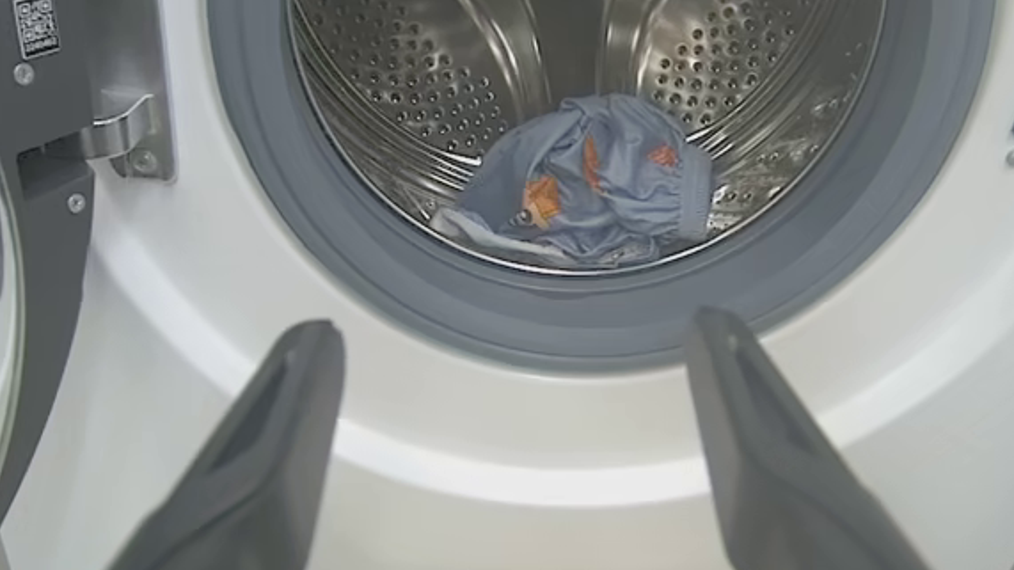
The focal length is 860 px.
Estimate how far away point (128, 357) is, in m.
0.387
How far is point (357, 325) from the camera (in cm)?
40.0
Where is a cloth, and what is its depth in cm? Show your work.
Pixel: (590, 187)
Edges: (471, 180), (712, 180)
Apparent size = 712 − 471 = 241 px
Physical size ≈ 13.5 cm
Distance = focal length × physical size ÷ apparent size = 860 × 13.5 ÷ 241 = 48.2 cm
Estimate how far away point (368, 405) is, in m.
0.423
